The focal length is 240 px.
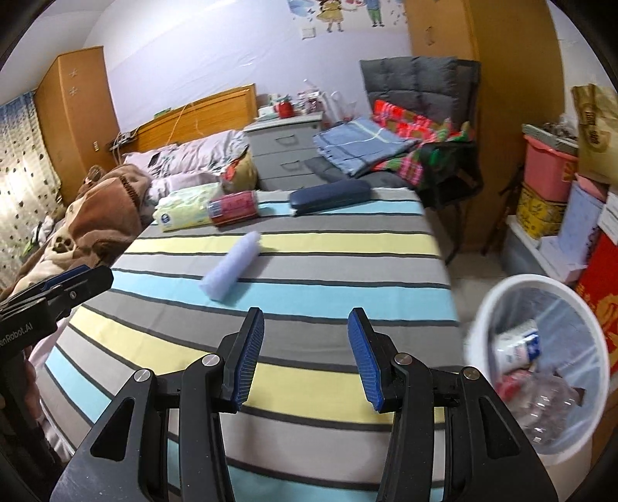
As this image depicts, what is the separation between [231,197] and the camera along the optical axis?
15.01 inches

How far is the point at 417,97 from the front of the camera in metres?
0.572

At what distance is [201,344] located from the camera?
0.723 feet

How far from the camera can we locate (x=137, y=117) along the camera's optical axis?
4.633 feet

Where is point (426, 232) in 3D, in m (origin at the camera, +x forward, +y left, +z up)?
(0.306, -0.177, 0.033)

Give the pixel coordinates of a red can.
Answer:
(233,207)

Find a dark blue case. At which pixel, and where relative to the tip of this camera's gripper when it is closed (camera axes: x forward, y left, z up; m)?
(328,197), offset (0.255, -0.042, 0.134)

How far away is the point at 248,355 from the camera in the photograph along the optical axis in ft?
0.289

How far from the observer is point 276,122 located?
39.78 inches

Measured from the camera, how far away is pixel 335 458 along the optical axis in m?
0.123

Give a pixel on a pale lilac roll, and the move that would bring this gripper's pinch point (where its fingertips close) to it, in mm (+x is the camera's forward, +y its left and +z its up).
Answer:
[230,270], offset (146, 88, 19)

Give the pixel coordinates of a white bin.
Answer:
(541, 359)

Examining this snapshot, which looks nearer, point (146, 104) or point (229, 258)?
point (229, 258)

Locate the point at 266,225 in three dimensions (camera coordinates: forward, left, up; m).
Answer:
(0.382, 0.059, 0.050)

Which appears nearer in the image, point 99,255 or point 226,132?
point 99,255

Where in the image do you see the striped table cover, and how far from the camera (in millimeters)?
(340, 270), 276 millimeters

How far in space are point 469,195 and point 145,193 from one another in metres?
1.133

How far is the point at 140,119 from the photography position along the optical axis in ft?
4.677

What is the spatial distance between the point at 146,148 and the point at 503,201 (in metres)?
2.338

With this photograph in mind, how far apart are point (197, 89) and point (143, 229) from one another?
4.195ft

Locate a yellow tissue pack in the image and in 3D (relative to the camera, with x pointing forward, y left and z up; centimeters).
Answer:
[185,210], at (40.0, 21.8, 8.4)

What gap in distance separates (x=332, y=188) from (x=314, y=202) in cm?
4.2

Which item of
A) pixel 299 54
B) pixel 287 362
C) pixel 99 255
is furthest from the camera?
pixel 299 54
